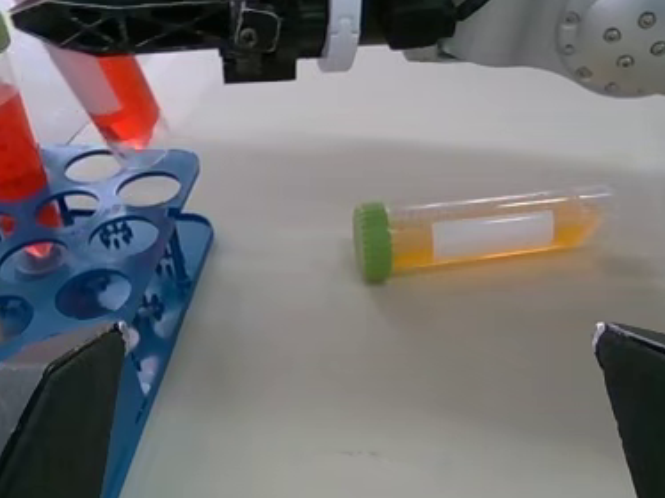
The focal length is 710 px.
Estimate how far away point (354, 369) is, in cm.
29.5
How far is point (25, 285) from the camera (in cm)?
26.1
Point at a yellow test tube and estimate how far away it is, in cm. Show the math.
Pixel: (399, 239)
Opposite edges: (354, 244), (595, 228)
Size in pixels = √((595 - 354)² + (244 - 228)²) = 242 px
Physical size ≈ 11.4 cm
Distance from the camera = focal length × physical size / size in pixels = 710 × 11.4 / 242 = 33.4 cm
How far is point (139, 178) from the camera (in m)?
0.31
